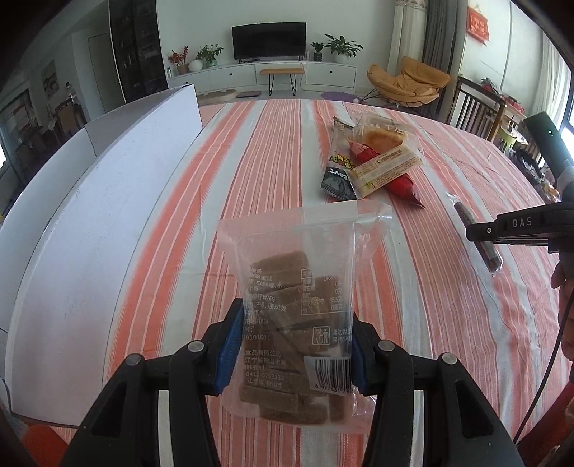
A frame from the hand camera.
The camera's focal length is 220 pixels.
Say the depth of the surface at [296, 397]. 8.0 cm
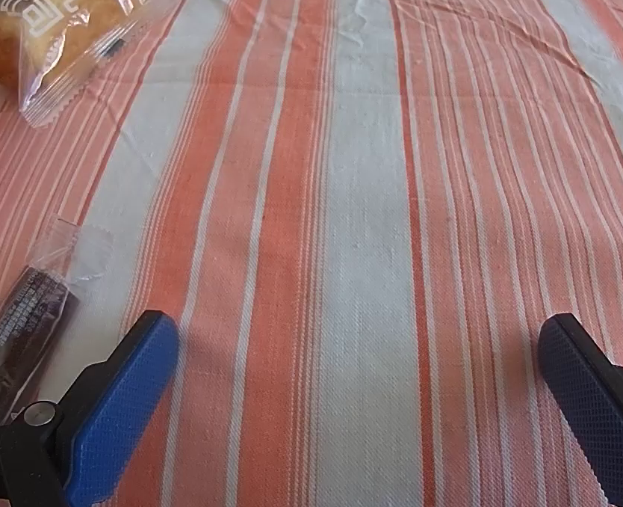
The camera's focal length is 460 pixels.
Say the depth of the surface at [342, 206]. 13.6 cm
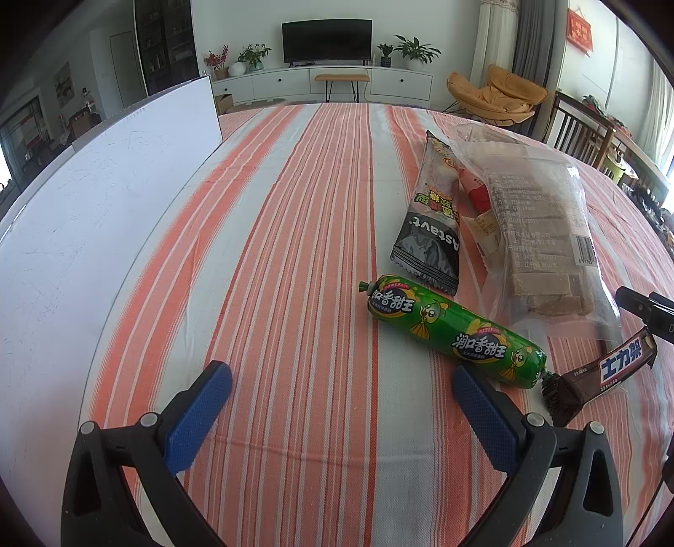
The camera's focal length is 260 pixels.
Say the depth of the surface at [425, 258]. 13.6 cm
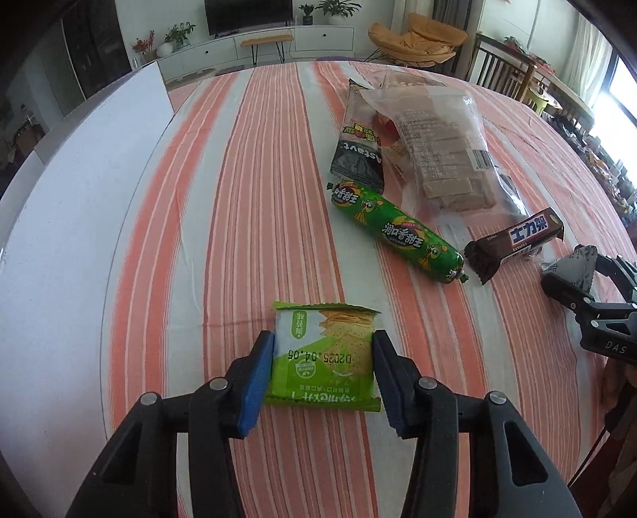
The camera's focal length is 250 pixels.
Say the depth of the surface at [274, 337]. 11.3 cm
